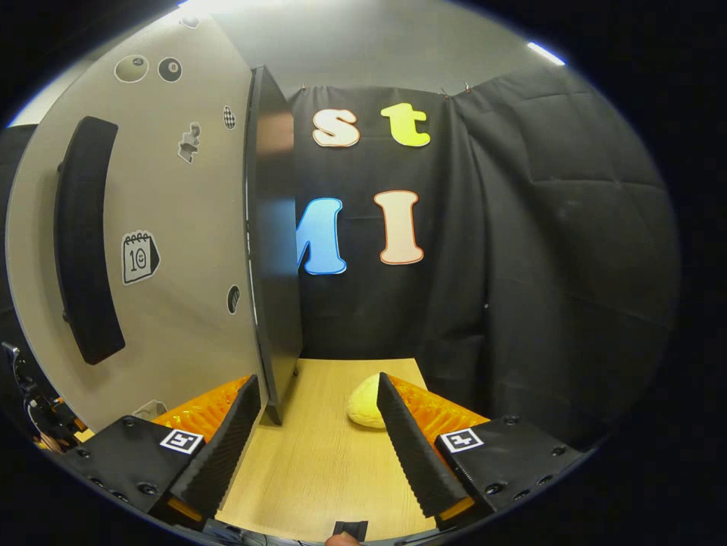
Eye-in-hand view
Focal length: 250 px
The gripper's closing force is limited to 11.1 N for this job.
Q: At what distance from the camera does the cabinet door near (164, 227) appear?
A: About 159 millimetres from the camera.
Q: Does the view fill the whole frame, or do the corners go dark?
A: The corners go dark
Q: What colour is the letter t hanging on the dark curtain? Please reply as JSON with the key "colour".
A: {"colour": "yellow"}
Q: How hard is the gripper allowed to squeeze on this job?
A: The gripper may squeeze with up to 11.1 N of force.
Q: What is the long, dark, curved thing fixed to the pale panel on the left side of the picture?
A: A black handle
